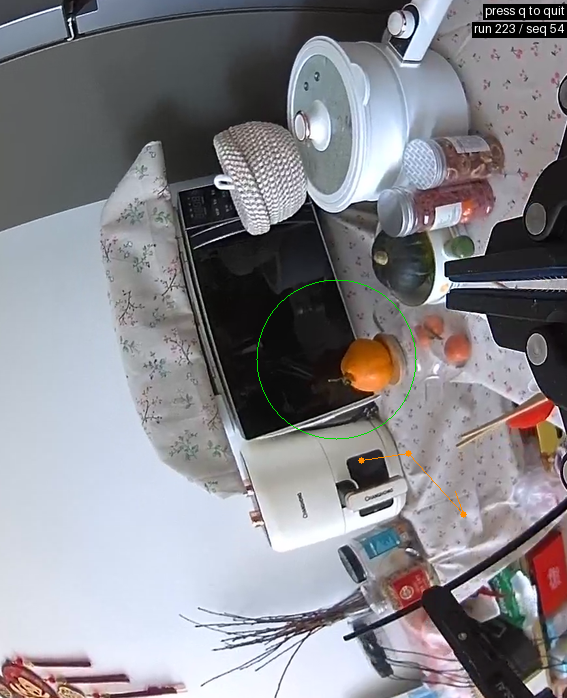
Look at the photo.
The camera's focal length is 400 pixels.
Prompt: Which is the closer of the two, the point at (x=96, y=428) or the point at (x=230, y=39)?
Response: The point at (x=230, y=39).

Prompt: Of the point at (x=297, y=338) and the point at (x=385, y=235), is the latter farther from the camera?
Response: No.

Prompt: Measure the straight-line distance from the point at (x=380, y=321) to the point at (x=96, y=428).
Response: Roughly 719 mm.

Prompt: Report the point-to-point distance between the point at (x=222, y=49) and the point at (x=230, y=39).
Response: Roughly 25 mm.

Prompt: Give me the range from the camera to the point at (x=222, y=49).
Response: Roughly 531 mm.

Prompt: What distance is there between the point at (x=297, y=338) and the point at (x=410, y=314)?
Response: Roughly 195 mm.

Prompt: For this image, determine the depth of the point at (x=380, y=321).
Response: Roughly 629 mm.

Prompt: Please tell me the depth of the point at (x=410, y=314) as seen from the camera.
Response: Roughly 607 mm.

